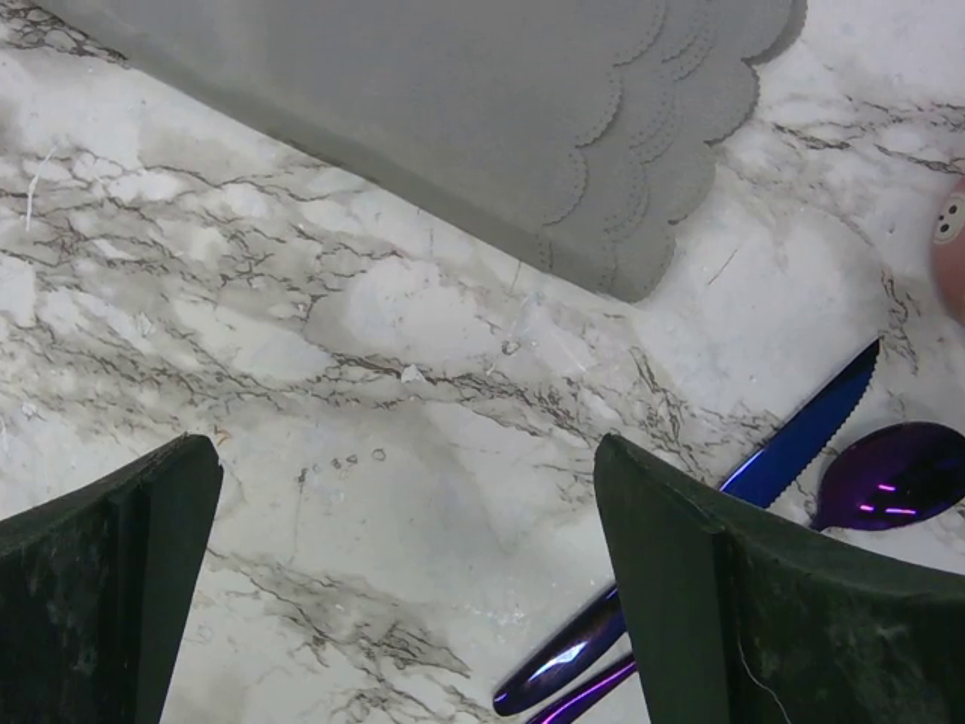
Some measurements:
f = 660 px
1. If the camera were level and pointing due north, would the knife at (780, 460) be toward the east or west?
A. west
B. east
B
2. Would shoving the purple spoon at (899, 475) rightward bring it closer to the middle of the picture?
A. no
B. yes
A
